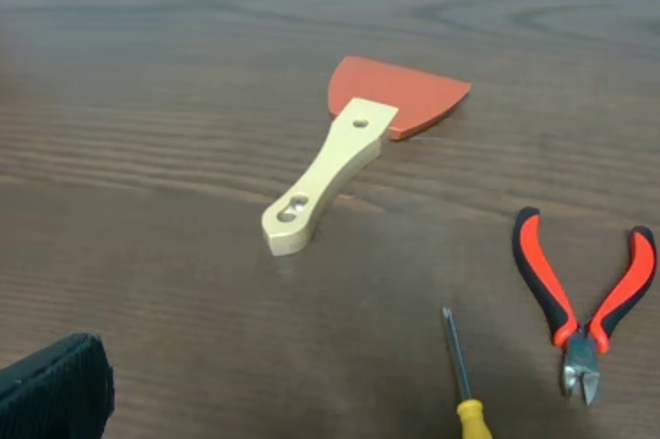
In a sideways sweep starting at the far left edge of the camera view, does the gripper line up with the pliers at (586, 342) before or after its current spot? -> After
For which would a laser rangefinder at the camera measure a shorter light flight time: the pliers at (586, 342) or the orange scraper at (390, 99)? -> The pliers
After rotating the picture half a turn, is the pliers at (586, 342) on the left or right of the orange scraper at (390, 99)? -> Left
